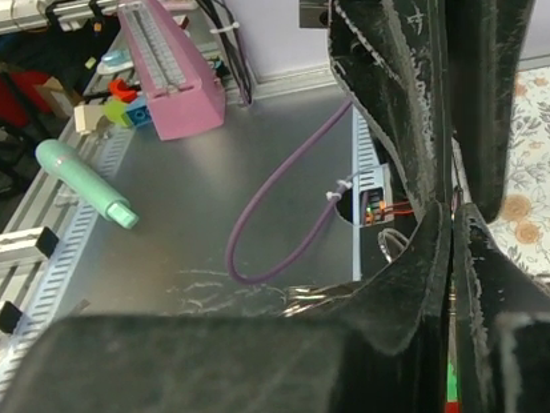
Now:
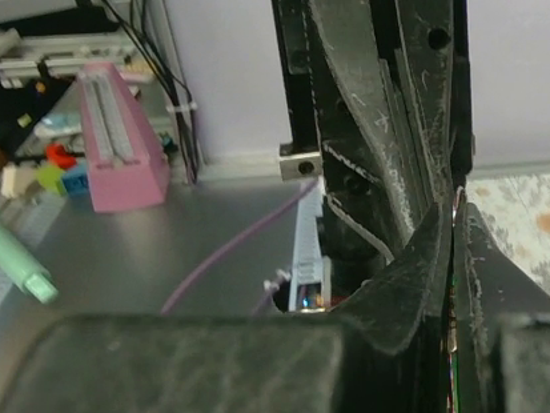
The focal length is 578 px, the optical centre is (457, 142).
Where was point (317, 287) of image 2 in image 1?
[379, 192]
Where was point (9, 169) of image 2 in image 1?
[79, 108]
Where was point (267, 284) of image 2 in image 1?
[329, 194]
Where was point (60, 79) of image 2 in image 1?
[111, 15]
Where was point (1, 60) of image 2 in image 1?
[57, 4]
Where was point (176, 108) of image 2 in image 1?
[219, 29]
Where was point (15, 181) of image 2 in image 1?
[85, 118]
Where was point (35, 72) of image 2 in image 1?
[89, 12]
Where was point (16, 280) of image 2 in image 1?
[100, 209]
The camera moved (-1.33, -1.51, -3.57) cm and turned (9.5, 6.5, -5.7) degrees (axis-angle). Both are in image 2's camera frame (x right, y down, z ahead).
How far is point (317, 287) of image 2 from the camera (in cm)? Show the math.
Match in image 1: (379, 192)
Lens distortion: small
Corrected for the turn = (379, 192) rotated by (-9.5, -6.5, 5.7) degrees = (298, 281)
Parallax in x = 298 - 317 = -19 px
Pixels from centre = 298 - 457 = -159 px
Depth = (focal length * move right - pixels from centre * move ahead) / parallax = (578 * (-1.33) - (-159) * (-3.57)) / (-19) = (-768.74 - 567.63) / (-19) = -1336.37 / (-19) = 70.3 cm
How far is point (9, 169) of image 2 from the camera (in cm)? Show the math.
Match in image 1: (79, 108)
Lens distortion: too large to triangulate
Estimated depth: about 85.3 cm
